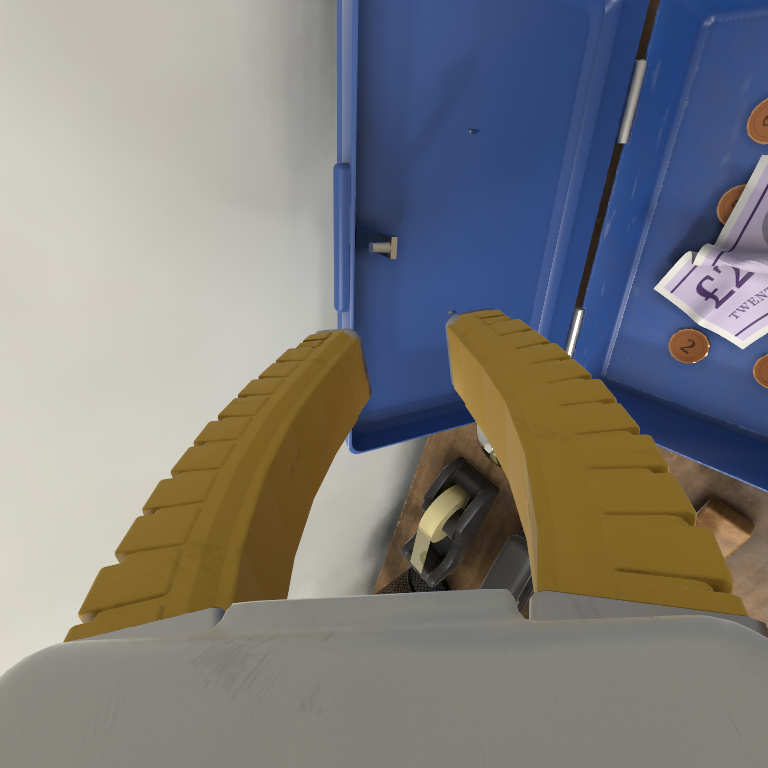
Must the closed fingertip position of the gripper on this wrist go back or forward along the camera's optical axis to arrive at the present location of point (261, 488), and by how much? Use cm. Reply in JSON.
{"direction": "back", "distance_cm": 7.4}

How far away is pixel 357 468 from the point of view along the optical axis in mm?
518

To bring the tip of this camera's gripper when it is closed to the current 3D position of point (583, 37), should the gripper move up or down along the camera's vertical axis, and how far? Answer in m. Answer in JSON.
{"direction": "up", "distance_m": 0.186}

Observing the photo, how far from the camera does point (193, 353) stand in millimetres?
285

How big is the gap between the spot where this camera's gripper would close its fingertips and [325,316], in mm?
188

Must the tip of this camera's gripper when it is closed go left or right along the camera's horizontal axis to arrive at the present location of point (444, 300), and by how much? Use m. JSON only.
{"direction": "right", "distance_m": 0.030}

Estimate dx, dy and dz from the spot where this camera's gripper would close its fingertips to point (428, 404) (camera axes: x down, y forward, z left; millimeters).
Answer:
(23, 154, -23)

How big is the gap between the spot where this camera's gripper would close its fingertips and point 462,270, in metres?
0.141

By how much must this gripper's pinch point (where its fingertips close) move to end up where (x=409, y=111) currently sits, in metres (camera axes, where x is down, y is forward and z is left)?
(-0.128, 0.062, -0.004)

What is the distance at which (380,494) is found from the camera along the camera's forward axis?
0.603 meters

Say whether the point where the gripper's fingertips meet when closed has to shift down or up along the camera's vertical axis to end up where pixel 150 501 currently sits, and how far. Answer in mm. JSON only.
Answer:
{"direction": "down", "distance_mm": 32}

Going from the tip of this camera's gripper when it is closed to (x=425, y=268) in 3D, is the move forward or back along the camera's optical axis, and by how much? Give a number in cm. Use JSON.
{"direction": "forward", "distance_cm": 10.6}

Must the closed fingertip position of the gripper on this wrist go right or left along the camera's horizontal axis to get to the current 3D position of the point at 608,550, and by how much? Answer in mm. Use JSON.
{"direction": "right", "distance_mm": 23}

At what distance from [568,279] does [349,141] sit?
182 mm

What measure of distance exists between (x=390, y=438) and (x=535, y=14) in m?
0.245

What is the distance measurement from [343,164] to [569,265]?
178 mm

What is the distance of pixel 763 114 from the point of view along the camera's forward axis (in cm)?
25.5

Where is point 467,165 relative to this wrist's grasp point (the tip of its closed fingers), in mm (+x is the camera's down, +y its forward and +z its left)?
(-114, 90, -38)

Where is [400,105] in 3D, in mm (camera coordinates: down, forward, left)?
(-138, 227, -8)

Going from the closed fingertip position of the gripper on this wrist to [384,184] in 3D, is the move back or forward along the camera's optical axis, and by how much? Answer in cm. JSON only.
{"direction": "forward", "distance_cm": 7.2}
